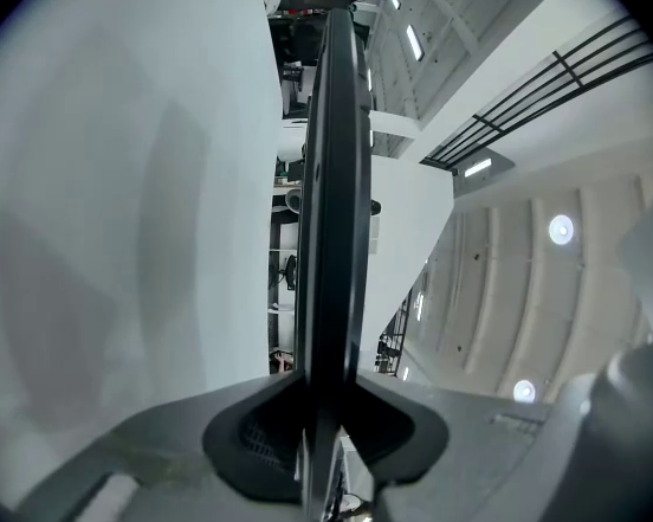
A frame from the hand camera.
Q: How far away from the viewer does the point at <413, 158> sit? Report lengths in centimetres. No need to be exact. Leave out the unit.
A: 303
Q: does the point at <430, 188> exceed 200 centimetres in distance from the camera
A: Yes.
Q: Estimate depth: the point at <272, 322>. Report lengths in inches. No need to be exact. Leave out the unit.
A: 120
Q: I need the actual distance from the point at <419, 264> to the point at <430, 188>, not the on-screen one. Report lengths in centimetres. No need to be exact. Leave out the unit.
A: 151
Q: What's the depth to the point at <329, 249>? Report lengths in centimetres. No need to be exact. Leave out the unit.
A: 8
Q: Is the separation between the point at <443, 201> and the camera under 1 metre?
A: No.
